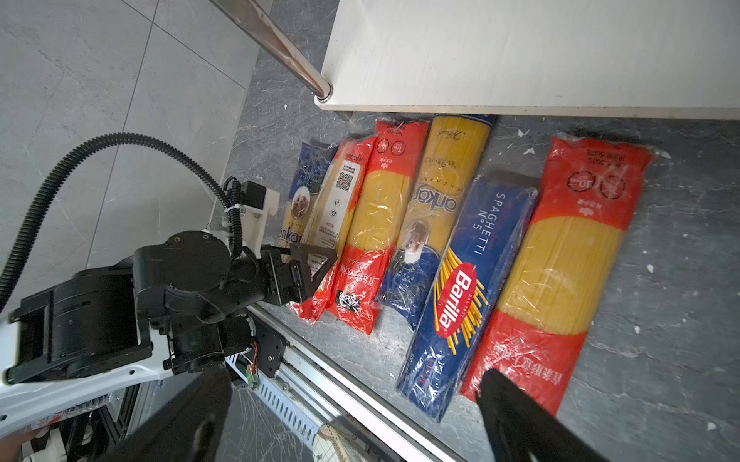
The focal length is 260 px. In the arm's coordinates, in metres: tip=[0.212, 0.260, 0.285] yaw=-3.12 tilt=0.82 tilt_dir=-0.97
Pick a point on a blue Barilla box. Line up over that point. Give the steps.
Blue Barilla box: pixel (460, 288)
Where the gripper would land: (455, 315)
Error right in the image ≈ 0.008 m
Error up in the image ≈ 0.027 m
Image right, in the arm's axes = (cos(yaw), sin(yaw)) = (cos(-3.12), sin(-3.12)) = (-1.000, -0.022)
Image up, in the arm's axes = (-sin(yaw), cos(yaw)) = (0.022, -1.000)
Move = error right × image right + error up × image up = 0.008 × (-1.000, -0.022) + 0.027 × (0.022, -1.000) = (-0.007, -0.027) m
New position = tip + move = (0.212, 0.260) + (-0.007, -0.027) = (0.205, 0.233) m
Distance to move = √((-0.007)² + (-0.027)²) = 0.028 m
Lined up to begin with (within 0.02 m)? 0.028 ≥ 0.02, so no
